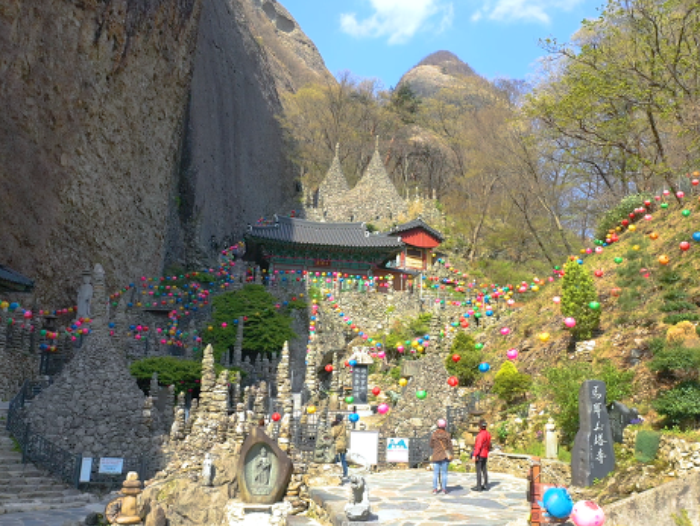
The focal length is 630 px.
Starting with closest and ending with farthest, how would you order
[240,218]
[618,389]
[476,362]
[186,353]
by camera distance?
[618,389] < [476,362] < [186,353] < [240,218]

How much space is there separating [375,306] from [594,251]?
11362 millimetres

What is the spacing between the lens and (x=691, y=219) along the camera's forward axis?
73.9ft

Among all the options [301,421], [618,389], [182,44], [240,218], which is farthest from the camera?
[240,218]

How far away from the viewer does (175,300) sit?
32.1m

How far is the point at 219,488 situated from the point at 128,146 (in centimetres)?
2318

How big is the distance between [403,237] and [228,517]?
34.4 meters

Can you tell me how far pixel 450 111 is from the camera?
5879 centimetres

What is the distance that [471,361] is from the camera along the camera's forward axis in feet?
73.1

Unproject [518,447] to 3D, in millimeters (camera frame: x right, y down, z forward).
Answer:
(4227, 4625, 15488)

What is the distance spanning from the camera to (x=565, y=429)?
45.5ft

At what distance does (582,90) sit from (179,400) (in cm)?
1623

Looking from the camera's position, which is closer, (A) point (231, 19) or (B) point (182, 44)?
(B) point (182, 44)

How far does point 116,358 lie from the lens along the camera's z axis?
693 inches

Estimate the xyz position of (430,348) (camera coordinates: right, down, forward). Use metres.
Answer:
(2.48, 2.63, 19.16)

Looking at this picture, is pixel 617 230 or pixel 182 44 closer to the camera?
pixel 617 230

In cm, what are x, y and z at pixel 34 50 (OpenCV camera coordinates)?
(-1188, -801, 2493)

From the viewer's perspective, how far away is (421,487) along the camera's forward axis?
1194 centimetres

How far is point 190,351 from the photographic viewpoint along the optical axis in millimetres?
26466

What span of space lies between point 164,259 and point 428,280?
53.4ft

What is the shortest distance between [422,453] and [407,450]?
1.71 meters

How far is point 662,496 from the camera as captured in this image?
6.93 metres

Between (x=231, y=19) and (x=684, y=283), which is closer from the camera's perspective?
(x=684, y=283)
